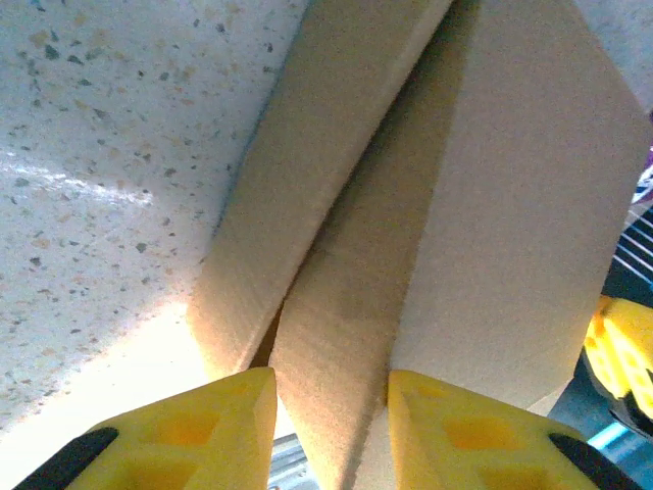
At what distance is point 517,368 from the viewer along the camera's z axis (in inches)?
6.24

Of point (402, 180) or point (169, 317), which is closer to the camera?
point (402, 180)

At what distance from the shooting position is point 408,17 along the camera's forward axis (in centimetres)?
7.8

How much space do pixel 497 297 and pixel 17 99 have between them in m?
0.134

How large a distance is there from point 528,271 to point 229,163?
0.105 metres

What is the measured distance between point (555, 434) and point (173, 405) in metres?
0.065

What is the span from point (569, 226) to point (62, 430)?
0.225 m

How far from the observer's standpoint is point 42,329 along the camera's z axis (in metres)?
0.127

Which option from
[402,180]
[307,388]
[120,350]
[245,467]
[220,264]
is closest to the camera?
[245,467]

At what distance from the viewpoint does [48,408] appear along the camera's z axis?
15.5 centimetres

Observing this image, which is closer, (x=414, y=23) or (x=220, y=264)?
(x=414, y=23)

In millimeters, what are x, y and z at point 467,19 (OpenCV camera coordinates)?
(28, -45, 79)

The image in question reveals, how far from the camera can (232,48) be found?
10.0 centimetres

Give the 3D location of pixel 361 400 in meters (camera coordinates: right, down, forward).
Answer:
(0.008, 0.038, 0.095)

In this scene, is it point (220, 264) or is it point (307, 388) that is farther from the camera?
point (220, 264)

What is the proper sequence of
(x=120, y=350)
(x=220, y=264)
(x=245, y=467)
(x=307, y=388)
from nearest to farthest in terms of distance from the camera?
(x=245, y=467)
(x=307, y=388)
(x=220, y=264)
(x=120, y=350)

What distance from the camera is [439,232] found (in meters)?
0.090

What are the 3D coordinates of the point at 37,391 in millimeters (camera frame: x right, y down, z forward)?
(-107, 54, 145)

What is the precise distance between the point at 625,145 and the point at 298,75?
0.152 metres

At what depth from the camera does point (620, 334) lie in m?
0.217

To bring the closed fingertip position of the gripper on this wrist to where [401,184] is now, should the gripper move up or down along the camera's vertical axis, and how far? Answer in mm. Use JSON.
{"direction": "up", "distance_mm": 48}

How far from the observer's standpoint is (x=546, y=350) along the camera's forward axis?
17.9cm

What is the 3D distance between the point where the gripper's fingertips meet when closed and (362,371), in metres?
0.009

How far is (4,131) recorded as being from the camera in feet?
0.279

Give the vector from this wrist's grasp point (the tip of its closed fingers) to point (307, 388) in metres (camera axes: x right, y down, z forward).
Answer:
(-0.006, 0.006, 0.017)

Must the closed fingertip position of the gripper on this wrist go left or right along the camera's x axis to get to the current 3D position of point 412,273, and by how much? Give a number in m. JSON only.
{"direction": "right", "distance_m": 0.018}

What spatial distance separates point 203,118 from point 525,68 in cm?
8.4
